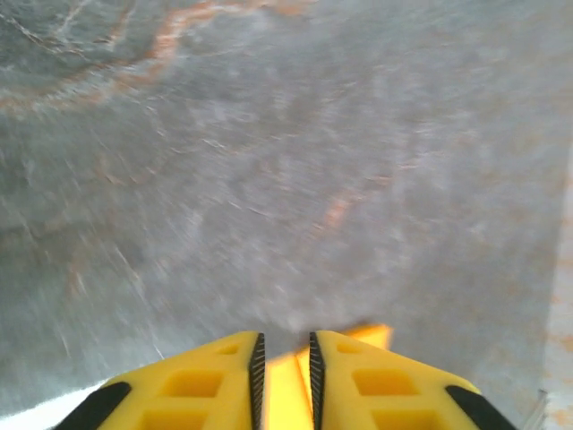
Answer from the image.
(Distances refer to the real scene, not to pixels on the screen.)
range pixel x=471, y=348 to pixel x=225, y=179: 13.2 inches
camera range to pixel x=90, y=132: 4.3 inches
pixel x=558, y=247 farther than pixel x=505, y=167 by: 8.1 inches
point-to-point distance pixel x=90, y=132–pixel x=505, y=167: 14.9 inches
